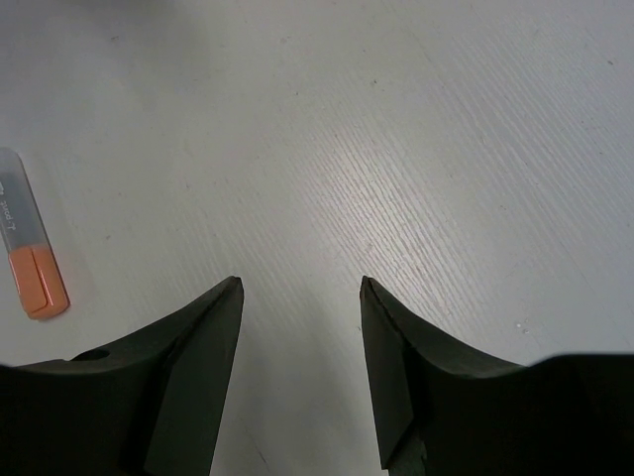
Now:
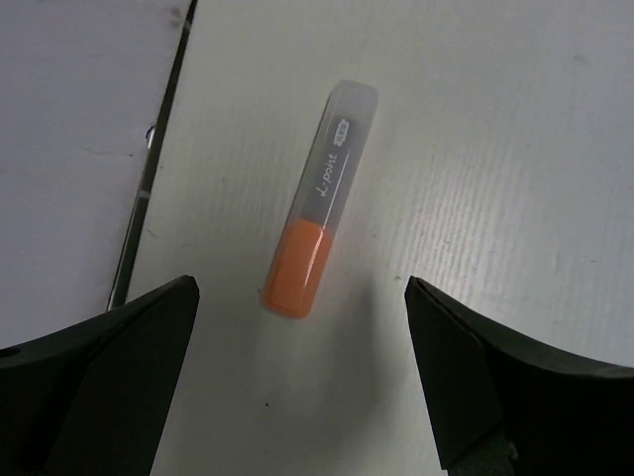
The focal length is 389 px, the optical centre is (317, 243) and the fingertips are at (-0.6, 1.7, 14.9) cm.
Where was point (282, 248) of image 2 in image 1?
[15, 273]
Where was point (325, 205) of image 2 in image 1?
[22, 233]
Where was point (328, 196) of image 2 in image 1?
[19, 227]
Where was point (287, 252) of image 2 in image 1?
[18, 273]
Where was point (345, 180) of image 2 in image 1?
[27, 211]
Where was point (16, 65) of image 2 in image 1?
out of view
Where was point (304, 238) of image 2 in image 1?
[22, 260]
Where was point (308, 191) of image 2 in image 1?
[6, 232]
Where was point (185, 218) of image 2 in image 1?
out of view
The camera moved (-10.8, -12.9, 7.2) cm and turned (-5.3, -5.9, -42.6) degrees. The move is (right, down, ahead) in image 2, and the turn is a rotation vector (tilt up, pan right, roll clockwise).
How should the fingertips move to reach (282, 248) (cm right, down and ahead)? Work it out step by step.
In image 1: (15, 273)
Lens distortion: small
With the camera's turn undone = (15, 273) rotated by (5.3, 5.9, 42.6) degrees = (134, 51)
Disparity in y = 51 - 248 = -197 px
Pixels from centre = 51 - 243 = -192 px
Depth = (focal length * move down - pixels from centre * move ahead) / disparity = (389 * (-12.9) - (-192) * 7.2) / (-197) = (-5018.1 - (-1382.4)) / (-197) = -3635.7 / (-197) = 18.5 cm
Right of the camera = (x - centre x) * depth / focal length = (282 - 317) * 18.5 / 389 = -1.7 cm
Down from the camera = (y - centre y) * depth / focal length = (248 - 243) * 18.5 / 389 = 0.2 cm
Offset = (right, down, depth) - fingertips = (-1.7, 0.2, 18.5) - (-0.6, 1.7, 14.9) = (-1.1, -1.5, 3.6) cm
Between the fingers? no
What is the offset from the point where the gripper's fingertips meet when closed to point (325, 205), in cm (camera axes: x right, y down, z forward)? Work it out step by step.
In image 1: (22, 233)
Lens distortion: small
With the camera's turn undone = (22, 233) rotated by (5.3, 5.9, 42.6) degrees = (162, 24)
Disparity in y = 24 - 205 = -181 px
Pixels from centre = 24 - 243 = -219 px
Depth = (focal length * move down - pixels from centre * move ahead) / disparity = (389 * (-12.9) - (-219) * 7.2) / (-181) = (-5018.1 - (-1576.8)) / (-181) = -3441.3 / (-181) = 19.0 cm
Right of the camera = (x - centre x) * depth / focal length = (325 - 317) * 19.0 / 389 = 0.4 cm
Down from the camera = (y - centre y) * depth / focal length = (205 - 243) * 19.0 / 389 = -1.9 cm
Offset = (right, down, depth) - fingertips = (0.4, -1.9, 19.0) - (-0.6, 1.7, 14.9) = (1.0, -3.6, 4.1) cm
Between the fingers? no
